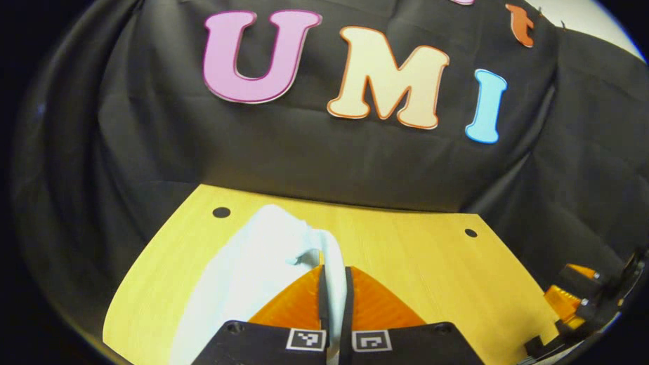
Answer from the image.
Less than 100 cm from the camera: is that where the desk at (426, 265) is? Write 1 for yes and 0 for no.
1

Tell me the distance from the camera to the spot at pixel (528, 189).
64.1 cm

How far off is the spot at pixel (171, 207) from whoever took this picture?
68.1 cm

